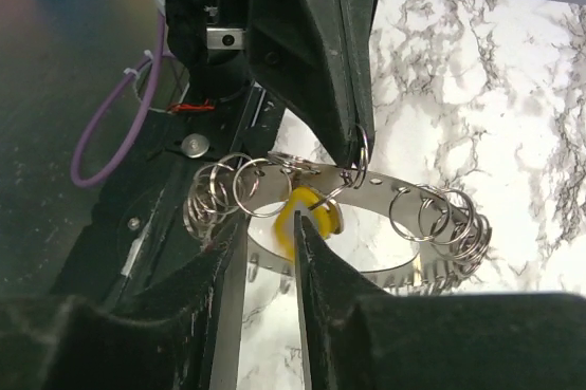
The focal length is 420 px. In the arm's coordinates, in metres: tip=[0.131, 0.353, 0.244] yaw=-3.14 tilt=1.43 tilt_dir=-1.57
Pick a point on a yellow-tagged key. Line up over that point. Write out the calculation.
Yellow-tagged key: pixel (325, 218)
Where the gripper would land: (277, 339)
Error right in the image ≈ 0.020 m
Error up in the image ≈ 0.003 m
Image right, in the arm's axes = (cos(yaw), sin(yaw)) = (cos(-3.14), sin(-3.14)) = (-1.000, -0.002)
Image up, in the arm's axes = (-sin(yaw), cos(yaw)) = (0.002, -1.000)
Move = error right × image right + error up × image up = 0.020 × (-1.000, -0.002) + 0.003 × (0.002, -1.000) = (-0.020, -0.003) m
Goal = tip + move = (0.131, 0.353) + (-0.020, -0.003) = (0.111, 0.350) m
Length of the move = √((-0.020)² + (-0.003)²) = 0.02022 m
Lined up before the move (within 0.02 m)? 0.02022 ≥ 0.02, so no
